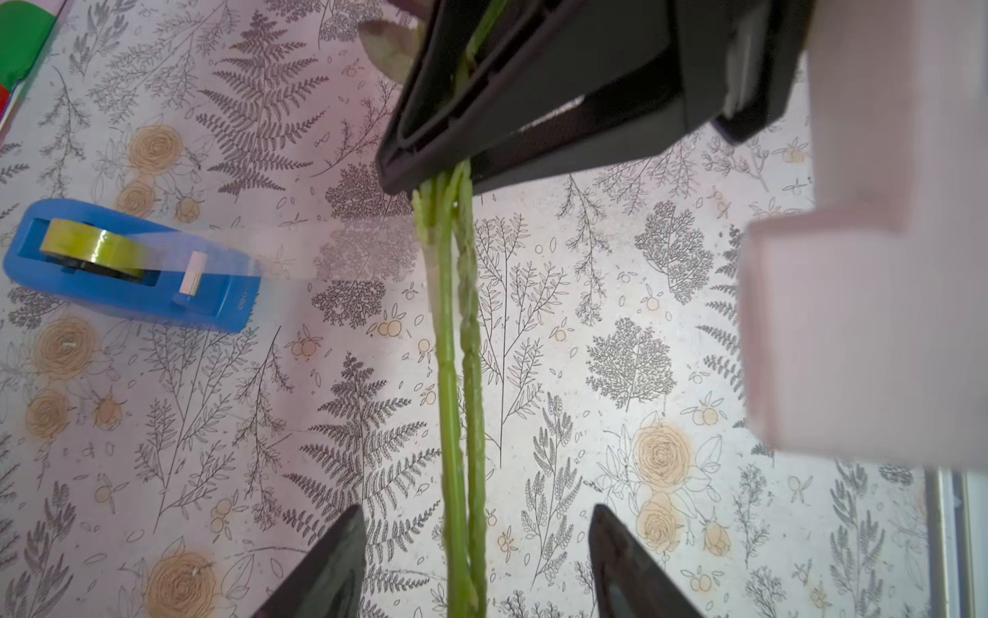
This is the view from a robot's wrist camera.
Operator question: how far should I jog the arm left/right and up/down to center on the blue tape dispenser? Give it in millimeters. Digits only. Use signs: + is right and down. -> [-216, -34]
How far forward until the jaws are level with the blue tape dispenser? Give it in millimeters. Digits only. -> 118
